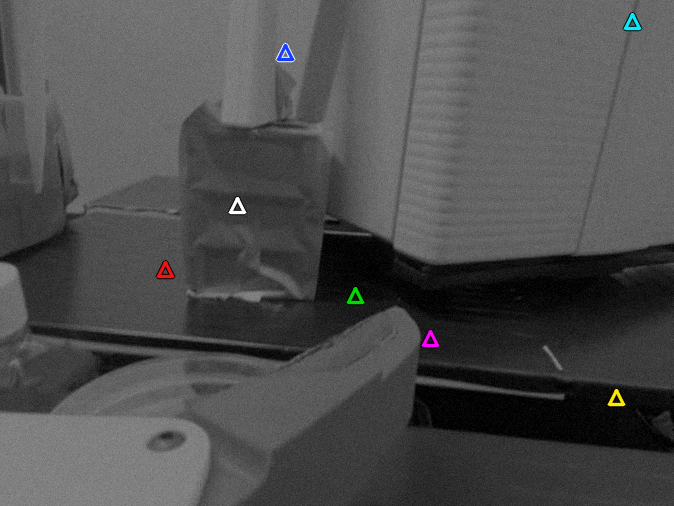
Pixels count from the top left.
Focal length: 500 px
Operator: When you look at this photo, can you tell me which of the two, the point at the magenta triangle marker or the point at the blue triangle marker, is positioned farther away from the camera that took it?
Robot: The point at the blue triangle marker
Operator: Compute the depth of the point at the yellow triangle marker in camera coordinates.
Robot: 26.4 cm
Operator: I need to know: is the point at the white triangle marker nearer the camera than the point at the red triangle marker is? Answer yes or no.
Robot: Yes
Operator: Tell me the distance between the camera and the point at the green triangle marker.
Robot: 35.9 cm
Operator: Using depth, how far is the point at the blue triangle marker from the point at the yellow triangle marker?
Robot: 36.7 cm
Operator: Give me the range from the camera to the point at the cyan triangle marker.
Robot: 31.3 cm
